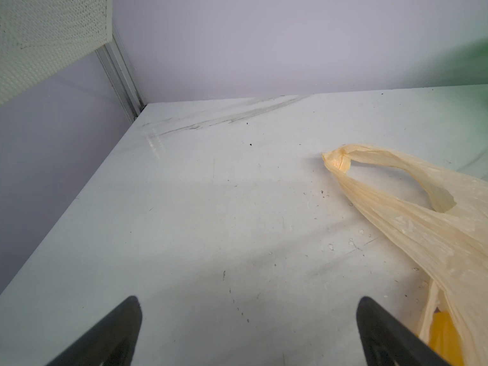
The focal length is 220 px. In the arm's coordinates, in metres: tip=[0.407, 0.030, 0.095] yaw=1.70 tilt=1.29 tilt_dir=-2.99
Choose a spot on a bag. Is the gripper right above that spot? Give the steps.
Bag: pixel (484, 244)
Going straight down, the gripper lands at: (260, 355)
Offset right in the picture ≈ 0.186 m
Offset up in the picture ≈ 0.061 m
Picture right, in the arm's axes = (cos(yaw), sin(yaw)) = (cos(1.70), sin(1.70)) = (-0.129, 0.992)
Picture up, in the arm's axes = (-sin(yaw), cos(yaw)) = (-0.992, -0.129)
Move = offset right × picture right + offset up × picture up = 0.186 × (-0.129, 0.992) + 0.061 × (-0.992, -0.129) = (-0.085, 0.177) m
New position = tip + move = (0.407, 0.030) + (-0.085, 0.177) = (0.322, 0.207) m
Distance to move = √((-0.085)² + 0.177²) = 0.196 m
Lined up (within 0.02 m)? 0.196 ≥ 0.02, so no
